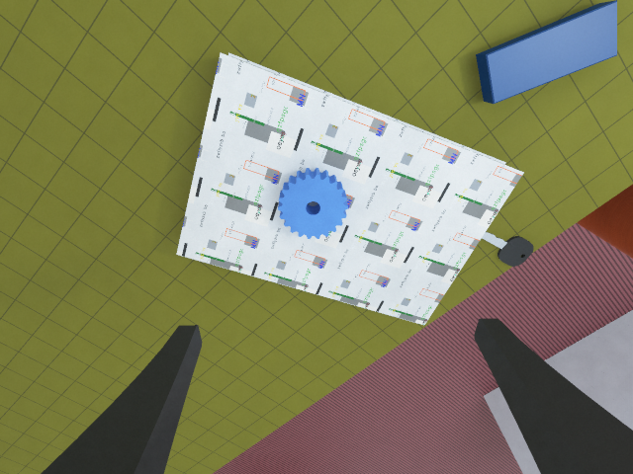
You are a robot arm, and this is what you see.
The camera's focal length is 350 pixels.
Camera-to-block at x=549, y=52 range, in cm? Round it. Reply in plain English. Depth: 24 centimetres.
How much is the distance from the gear at x=310, y=214 to the block at x=549, y=52, in cm? Round it. Reply in plain English. Close to 20 centimetres.
Determine whether the key at x=510, y=249 or the gear at x=310, y=214 is closer to the camera. Reply in plain English. The gear, I think.
What distance separates the book at x=382, y=177 from the camera, in cm? Round it. Reply in plain English. Somewhere near 27 centimetres.
the surface at x=101, y=372 further than 80 centimetres from cam No
i need the depth for the surface at x=496, y=294
Use cm. Round it. Reply in plain English. The camera is 115 centimetres from the surface at x=496, y=294.
How far does the surface at x=494, y=389 lie from the point of view of this shot, in cm? Round it. Reply in plain English. It's 136 centimetres away.
Which of the surface at x=207, y=377 and the surface at x=359, y=463 is at the greater distance from the camera? Reply in plain English. Probably the surface at x=359, y=463.
